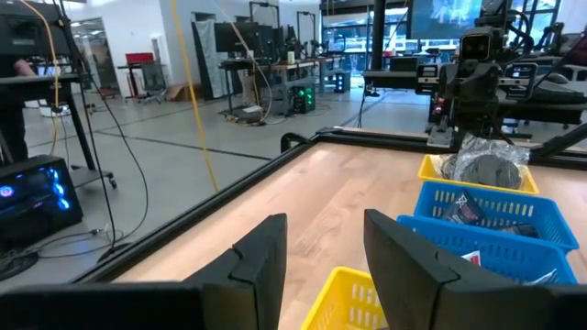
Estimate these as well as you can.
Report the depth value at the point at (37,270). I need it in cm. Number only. 169.4
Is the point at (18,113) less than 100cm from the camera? No.
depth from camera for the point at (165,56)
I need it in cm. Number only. 618.4
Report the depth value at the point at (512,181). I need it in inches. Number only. 17.3
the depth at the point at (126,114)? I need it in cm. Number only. 555.8
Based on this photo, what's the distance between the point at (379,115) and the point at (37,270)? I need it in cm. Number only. 399.1
